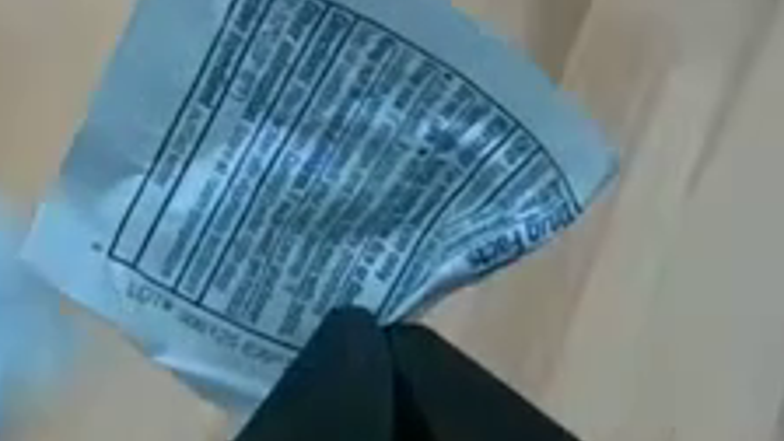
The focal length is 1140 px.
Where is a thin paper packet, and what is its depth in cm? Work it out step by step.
Position in the image: (327, 159)
Opposite edges: (118, 47), (452, 289)
Apparent size = √((452 − 118)² + (289 − 47)²) = 412 px
True size ≈ 3.8 cm
Depth = focal length × true size / apparent size = 1140 × 3.8 / 412 = 10.5 cm
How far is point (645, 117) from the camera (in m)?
0.29
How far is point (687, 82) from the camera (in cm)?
29.4
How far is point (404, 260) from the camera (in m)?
0.10
